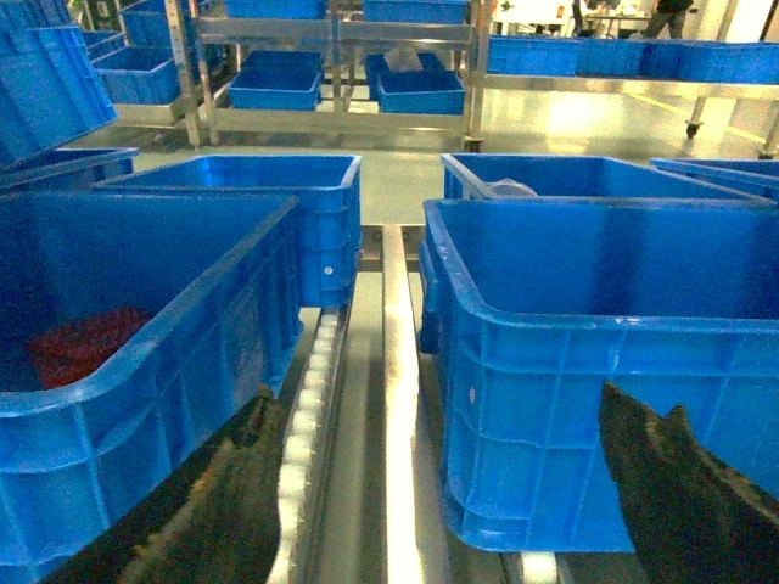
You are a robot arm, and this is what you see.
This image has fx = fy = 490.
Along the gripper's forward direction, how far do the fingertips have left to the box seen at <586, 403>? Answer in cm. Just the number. 12.2
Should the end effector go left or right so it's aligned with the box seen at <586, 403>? right
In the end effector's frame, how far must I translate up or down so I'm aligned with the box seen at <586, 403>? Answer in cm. 10.9 down
